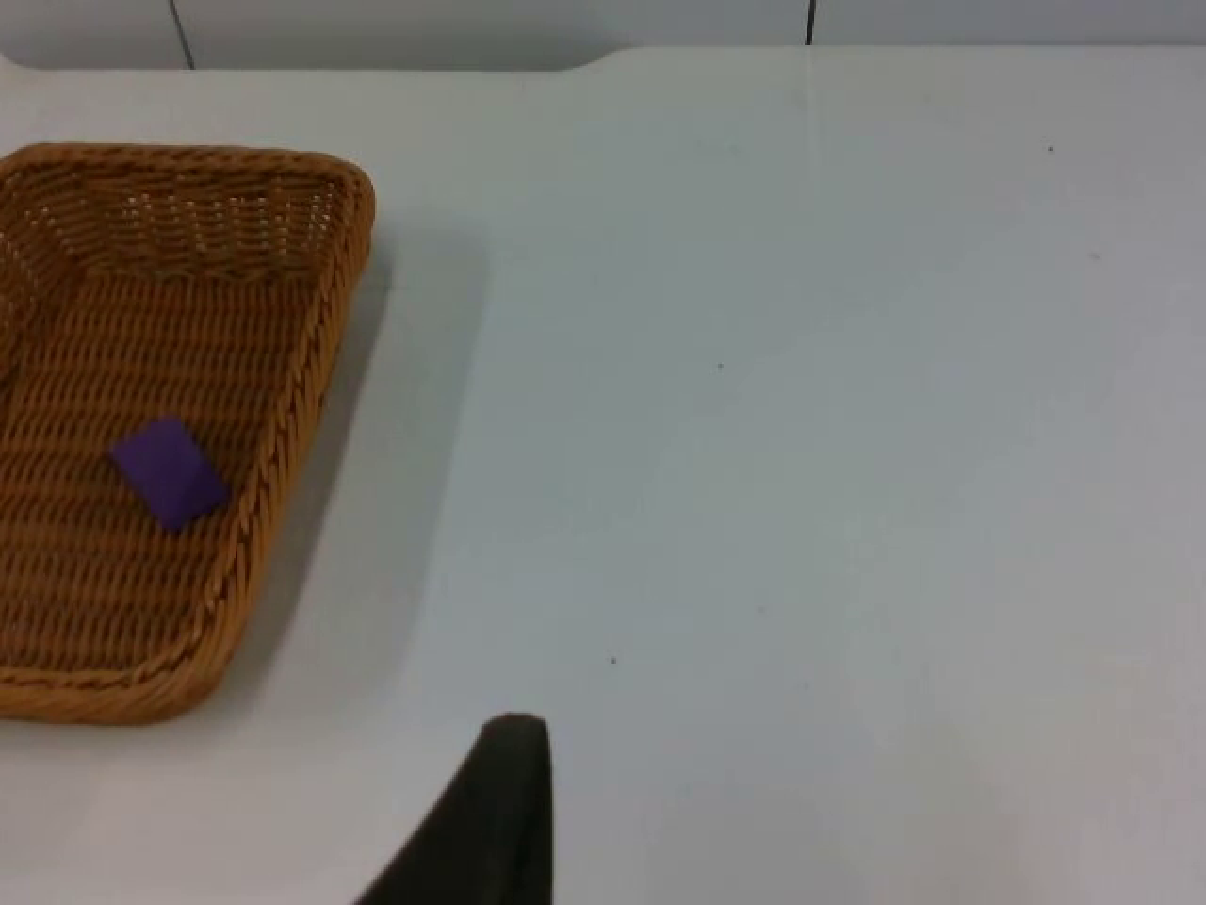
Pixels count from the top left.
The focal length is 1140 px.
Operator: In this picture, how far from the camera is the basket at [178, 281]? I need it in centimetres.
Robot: 59.1
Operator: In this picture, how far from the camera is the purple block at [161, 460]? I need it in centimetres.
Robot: 47.4
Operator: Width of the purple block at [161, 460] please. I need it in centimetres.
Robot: 3.0
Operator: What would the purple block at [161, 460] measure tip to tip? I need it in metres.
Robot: 0.042
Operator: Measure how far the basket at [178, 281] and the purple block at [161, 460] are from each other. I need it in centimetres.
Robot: 15.4
